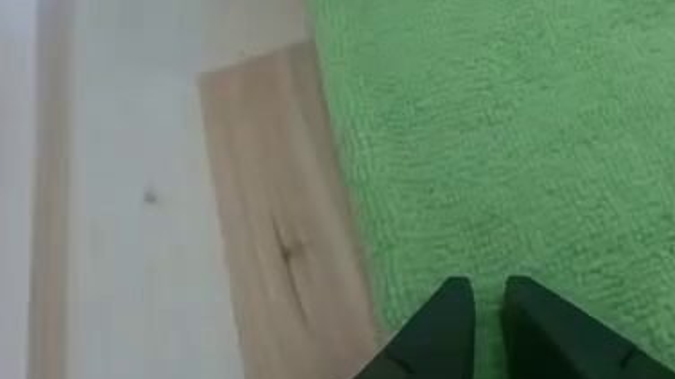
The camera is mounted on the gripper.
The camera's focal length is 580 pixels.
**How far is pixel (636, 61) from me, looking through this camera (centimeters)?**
12 centimeters.

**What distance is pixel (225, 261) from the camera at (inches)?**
5 inches.

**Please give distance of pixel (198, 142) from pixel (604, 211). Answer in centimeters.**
9 centimeters.

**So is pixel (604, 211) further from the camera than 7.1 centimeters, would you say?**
Yes.

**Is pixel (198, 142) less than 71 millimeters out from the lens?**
No.

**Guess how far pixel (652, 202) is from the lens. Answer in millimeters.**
102 millimeters.

